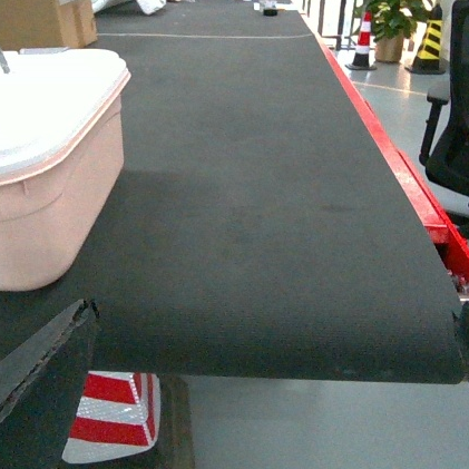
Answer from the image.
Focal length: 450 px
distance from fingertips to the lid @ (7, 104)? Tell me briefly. Distance from the fingertips to the lid @ (7, 104): 414 mm.
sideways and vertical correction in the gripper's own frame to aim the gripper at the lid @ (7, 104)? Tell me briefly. Move 227 mm left and 53 mm down.
